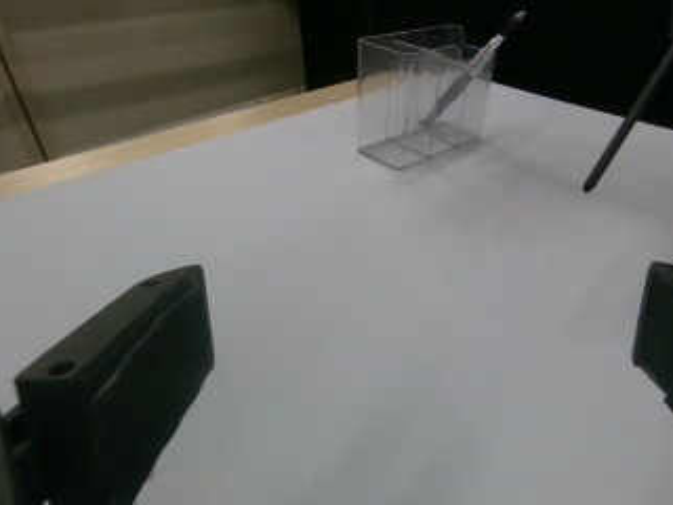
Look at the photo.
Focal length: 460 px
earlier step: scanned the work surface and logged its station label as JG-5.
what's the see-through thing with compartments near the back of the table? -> it's a clear plastic desk organizer.
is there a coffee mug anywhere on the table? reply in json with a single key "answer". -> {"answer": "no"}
The holder at (425, 99) — depth? Answer in inches. -> 15.0 inches
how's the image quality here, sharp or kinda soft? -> it's a bit soft and grainy, with fairly dim lighting.
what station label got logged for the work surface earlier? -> it was JG-5
Which one is deeper in the image, pixel (486, 453) or pixel (585, 112)? -> pixel (585, 112)
Report the depth value at pixel (87, 278). Answer in inches. -> 11.4 inches
